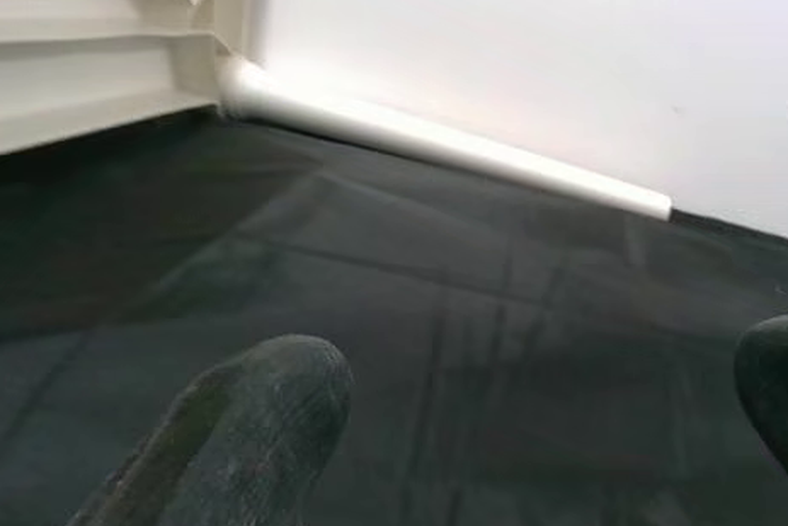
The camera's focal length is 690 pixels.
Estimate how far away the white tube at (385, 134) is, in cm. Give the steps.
True size ≈ 31.9 cm
Edges: (222, 82), (600, 203)
Size in the image = √((600 − 222)² + (203 − 82)²) = 397 px
Distance from the camera = focal length × true size ÷ size in the image = 690 × 31.9 ÷ 397 = 55.4 cm
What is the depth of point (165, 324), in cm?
25.5
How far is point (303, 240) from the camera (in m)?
0.370
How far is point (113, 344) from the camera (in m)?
0.233
